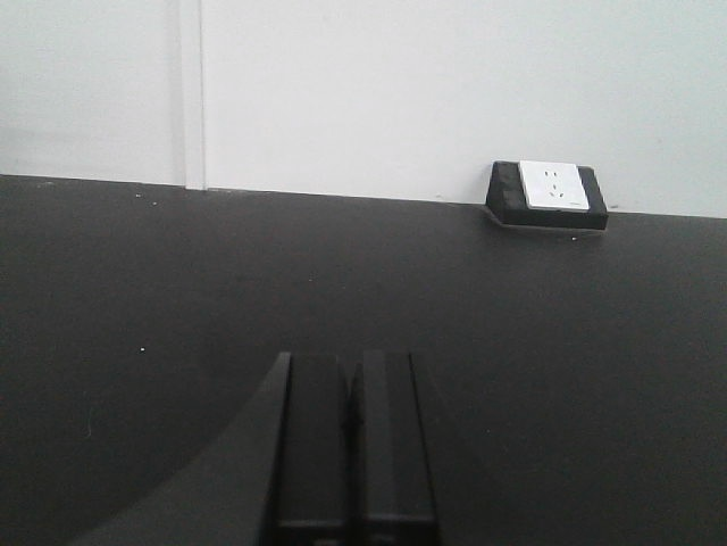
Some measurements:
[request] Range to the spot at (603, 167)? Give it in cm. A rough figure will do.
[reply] 83 cm
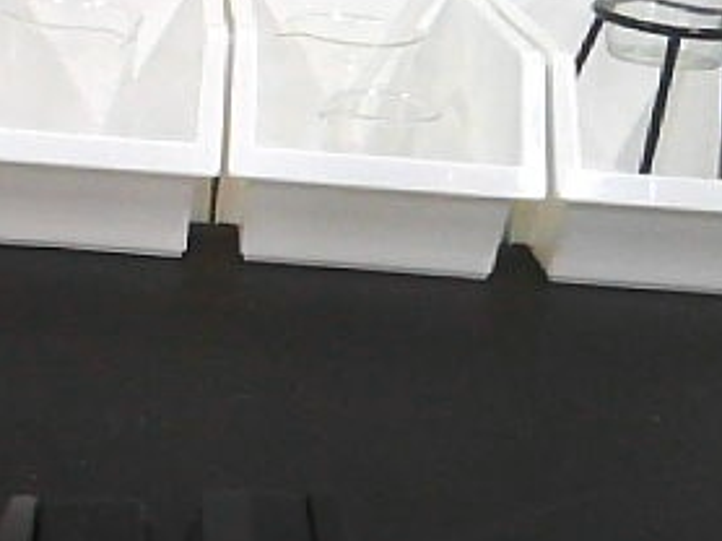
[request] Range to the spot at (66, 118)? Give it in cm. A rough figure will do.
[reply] 76 cm
